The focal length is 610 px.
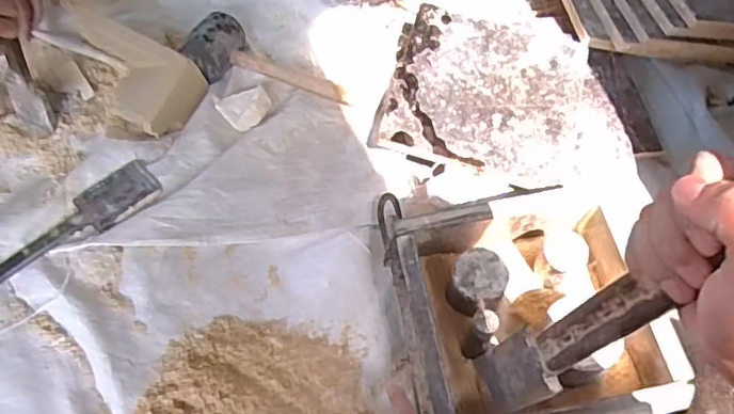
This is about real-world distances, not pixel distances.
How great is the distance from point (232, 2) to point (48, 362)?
1.926 feet

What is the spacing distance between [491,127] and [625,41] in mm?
243

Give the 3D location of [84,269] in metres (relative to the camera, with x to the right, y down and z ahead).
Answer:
(-0.335, 0.074, 0.728)

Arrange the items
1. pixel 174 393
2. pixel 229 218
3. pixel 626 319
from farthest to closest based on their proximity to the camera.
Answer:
pixel 229 218 → pixel 174 393 → pixel 626 319

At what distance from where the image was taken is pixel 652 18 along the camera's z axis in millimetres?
849

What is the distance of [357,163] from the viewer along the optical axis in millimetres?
794

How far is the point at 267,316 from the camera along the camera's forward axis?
0.722m

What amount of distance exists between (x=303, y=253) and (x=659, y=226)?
0.514m

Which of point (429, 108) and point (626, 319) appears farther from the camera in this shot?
point (429, 108)

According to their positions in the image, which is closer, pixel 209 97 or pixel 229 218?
pixel 229 218

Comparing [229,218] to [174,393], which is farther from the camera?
[229,218]

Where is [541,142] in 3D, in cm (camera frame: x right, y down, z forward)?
(22.3, -8.3, 78.5)

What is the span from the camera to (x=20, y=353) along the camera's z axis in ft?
2.229

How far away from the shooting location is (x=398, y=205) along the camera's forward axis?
71.9cm

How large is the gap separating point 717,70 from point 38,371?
3.202 ft

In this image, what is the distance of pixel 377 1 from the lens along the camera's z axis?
981 millimetres

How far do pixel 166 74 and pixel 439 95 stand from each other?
1.150ft

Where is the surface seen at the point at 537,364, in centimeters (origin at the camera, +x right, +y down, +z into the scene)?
(12.9, 11.9, 46.4)

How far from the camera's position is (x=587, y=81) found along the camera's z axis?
2.765ft

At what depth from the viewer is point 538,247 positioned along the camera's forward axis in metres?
0.693

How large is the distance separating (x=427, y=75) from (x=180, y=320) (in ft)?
1.438

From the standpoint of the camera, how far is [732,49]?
888 mm

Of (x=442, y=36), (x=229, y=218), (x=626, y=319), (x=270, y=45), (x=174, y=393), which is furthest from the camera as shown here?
(x=270, y=45)
